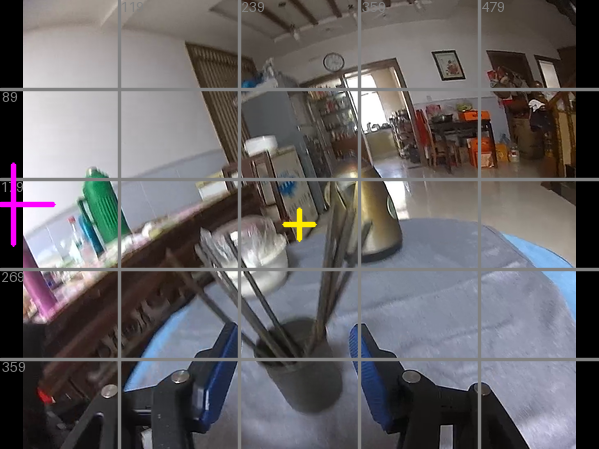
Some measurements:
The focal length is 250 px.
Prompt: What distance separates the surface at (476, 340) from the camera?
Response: about 9.9 inches

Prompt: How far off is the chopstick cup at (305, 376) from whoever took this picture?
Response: about 8.3 inches

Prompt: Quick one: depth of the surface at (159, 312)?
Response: about 21.4 inches

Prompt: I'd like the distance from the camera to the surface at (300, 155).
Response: about 114.5 inches

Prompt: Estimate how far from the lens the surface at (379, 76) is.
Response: about 154.9 inches

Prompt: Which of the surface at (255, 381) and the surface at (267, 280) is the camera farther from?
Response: the surface at (267, 280)

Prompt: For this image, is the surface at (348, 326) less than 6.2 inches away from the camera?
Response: nope

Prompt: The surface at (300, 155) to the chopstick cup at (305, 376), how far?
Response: about 112.8 inches

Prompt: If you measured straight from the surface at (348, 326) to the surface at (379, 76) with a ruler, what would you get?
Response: about 190.0 inches

